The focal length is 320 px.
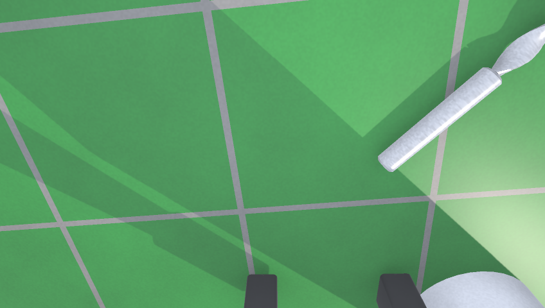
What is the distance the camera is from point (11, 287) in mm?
112

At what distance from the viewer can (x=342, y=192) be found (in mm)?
93

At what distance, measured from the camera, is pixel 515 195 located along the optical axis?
0.09 m

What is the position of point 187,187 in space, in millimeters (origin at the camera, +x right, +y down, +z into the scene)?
(-25, 10, 92)

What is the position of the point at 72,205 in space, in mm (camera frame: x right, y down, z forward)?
(-60, 16, 96)

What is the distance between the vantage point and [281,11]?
0.07m

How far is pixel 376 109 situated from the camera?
81 mm

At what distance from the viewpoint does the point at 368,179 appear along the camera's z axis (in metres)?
0.09

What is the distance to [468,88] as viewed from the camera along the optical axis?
0.07m

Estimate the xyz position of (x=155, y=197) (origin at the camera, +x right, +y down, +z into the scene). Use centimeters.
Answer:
(-3.5, 1.3, 9.4)

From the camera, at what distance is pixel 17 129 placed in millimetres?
85

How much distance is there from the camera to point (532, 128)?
0.08 m
